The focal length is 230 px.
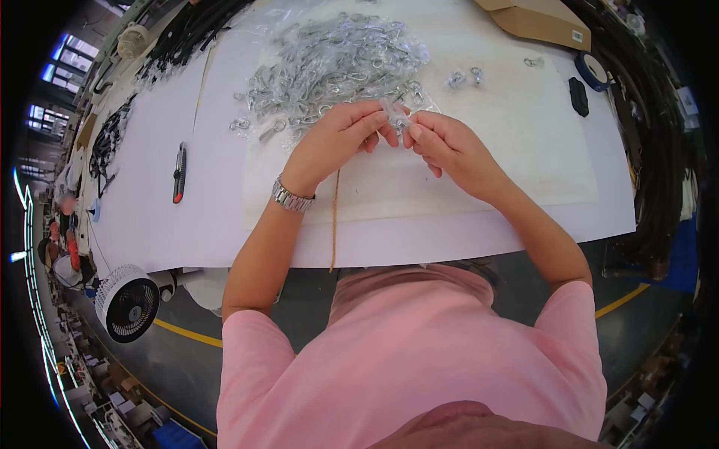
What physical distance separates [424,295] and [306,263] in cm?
18.9

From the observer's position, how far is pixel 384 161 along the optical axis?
34.9 cm

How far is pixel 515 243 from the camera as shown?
0.31 meters

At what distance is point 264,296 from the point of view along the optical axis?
312 millimetres

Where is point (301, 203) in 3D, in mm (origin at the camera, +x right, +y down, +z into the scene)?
(-78, -27, 275)

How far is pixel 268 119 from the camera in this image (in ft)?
1.23

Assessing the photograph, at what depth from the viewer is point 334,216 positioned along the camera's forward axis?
1.137ft

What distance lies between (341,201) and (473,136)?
0.21m

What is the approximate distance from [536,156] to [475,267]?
26.7 cm

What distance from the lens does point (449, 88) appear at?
0.33 metres

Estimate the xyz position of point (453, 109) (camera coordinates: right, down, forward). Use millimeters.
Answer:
(154, -199, 339)

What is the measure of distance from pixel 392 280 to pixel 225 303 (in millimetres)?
320

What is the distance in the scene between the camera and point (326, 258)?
34.7 cm

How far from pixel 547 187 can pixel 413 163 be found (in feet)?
0.82

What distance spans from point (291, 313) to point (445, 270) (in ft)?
3.17

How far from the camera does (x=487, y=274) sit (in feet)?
1.51

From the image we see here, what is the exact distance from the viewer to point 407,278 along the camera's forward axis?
1.488 feet

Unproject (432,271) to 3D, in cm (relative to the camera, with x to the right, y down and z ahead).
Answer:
(14.0, 9.5, 45.6)
